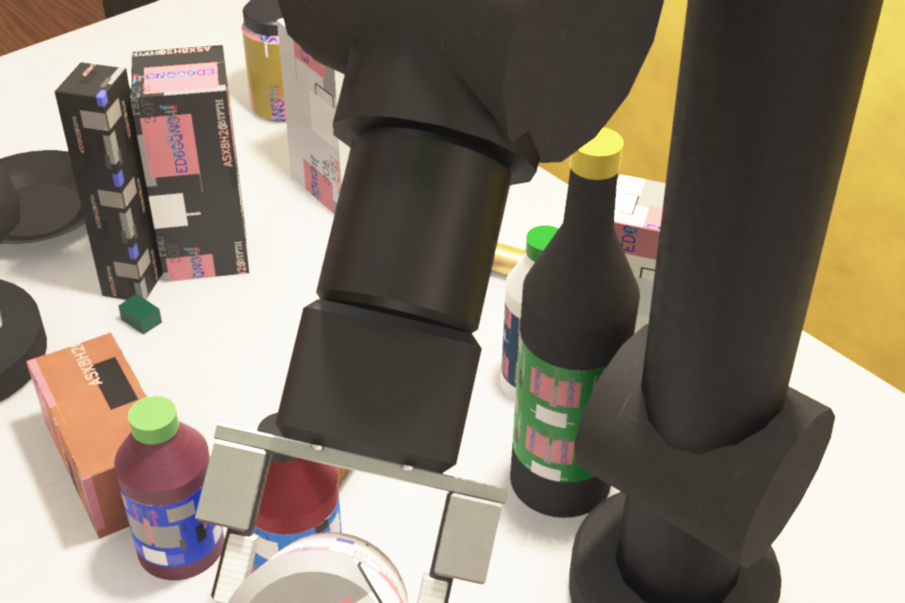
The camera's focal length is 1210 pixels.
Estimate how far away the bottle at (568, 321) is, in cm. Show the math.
True size ≈ 7.4 cm
Opposite edges: (520, 318), (635, 326)
Apparent size = √((635 − 520)² + (326 − 318)²) = 115 px
Depth = focal length × true size / apparent size = 1210 × 7.4 / 115 = 77.9 cm
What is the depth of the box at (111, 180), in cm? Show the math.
True size ≈ 5.5 cm
Opposite edges: (76, 187), (144, 175)
Apparent size = √((144 − 76)² + (187 − 175)²) = 69 px
Depth = focal length × true size / apparent size = 1210 × 5.5 / 69 = 96.4 cm
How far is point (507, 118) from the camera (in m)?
0.435
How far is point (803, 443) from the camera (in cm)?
68.2
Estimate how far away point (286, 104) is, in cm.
113.7
